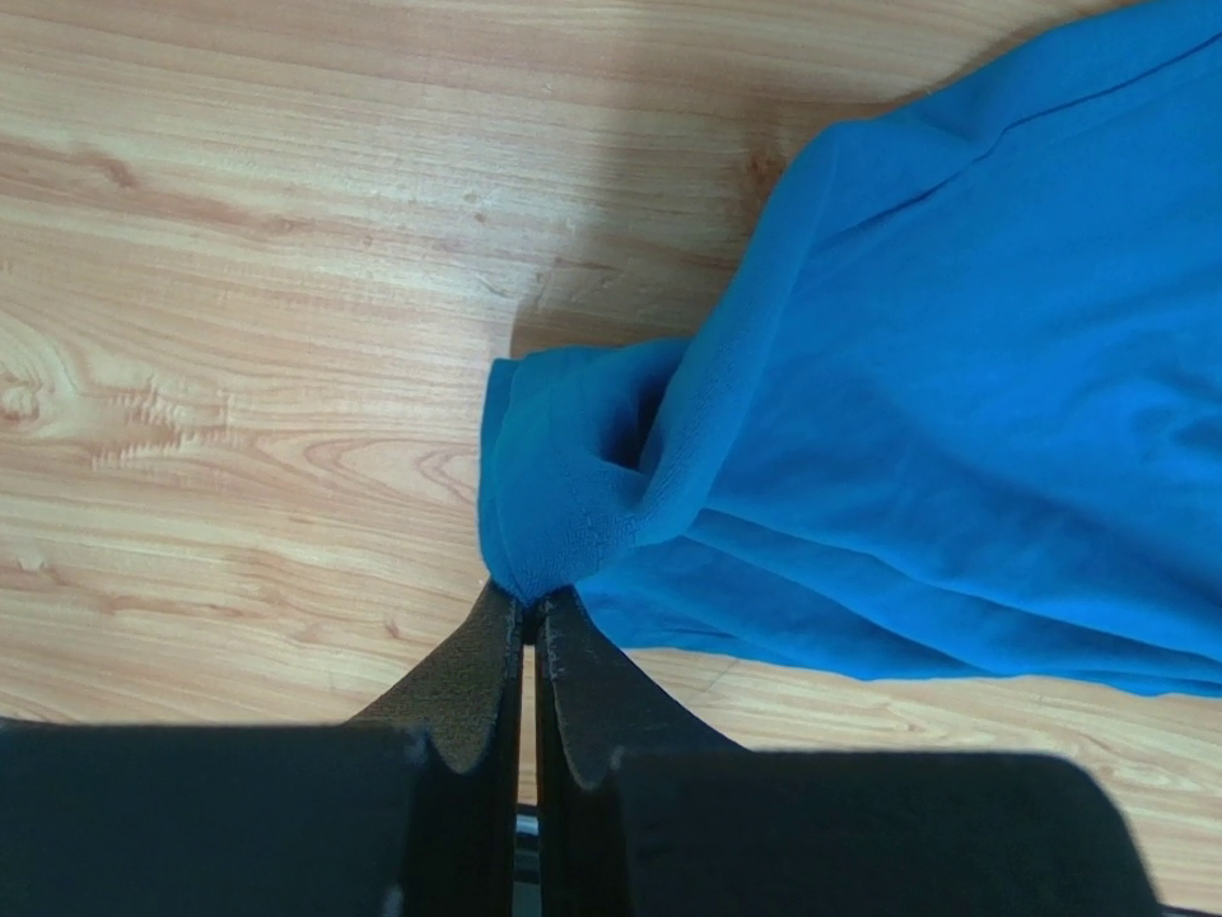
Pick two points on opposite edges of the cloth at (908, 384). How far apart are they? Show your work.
Physical span ≈ 19.8 cm
Opposite edges: (908, 105), (908, 676)
Span in pixels = 676 - 105 = 571 px
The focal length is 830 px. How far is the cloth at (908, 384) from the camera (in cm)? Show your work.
Depth = focal length · physical span / span in pixels = 830 · 19.8 / 571 = 28.8 cm
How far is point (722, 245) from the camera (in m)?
0.27
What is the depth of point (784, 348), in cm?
27.4
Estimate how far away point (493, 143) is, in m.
0.26
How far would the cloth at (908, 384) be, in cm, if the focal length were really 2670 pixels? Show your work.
Depth = focal length · physical span / span in pixels = 2670 · 19.8 / 571 = 92.6 cm
